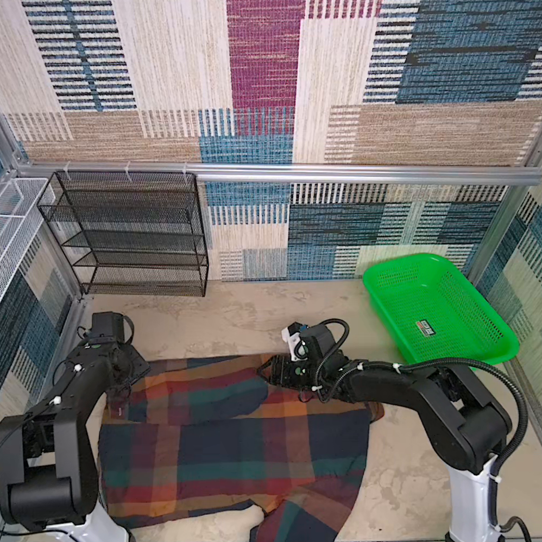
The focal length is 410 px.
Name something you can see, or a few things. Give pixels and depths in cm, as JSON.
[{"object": "aluminium back crossbar", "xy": [531, 173], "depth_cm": 96.3}, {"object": "aluminium frame post", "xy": [531, 167], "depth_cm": 96.3}, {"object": "black wire mesh shelf", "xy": [120, 232], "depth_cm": 112.8}]
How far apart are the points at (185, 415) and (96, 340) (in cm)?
30.9
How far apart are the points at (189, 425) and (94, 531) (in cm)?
39.9
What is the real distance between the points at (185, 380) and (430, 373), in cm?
60.6
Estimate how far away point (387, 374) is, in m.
0.654
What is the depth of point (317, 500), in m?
0.821
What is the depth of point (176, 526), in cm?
81.5
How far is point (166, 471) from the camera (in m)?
0.890
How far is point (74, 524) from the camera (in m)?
0.493
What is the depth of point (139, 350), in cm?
108.8
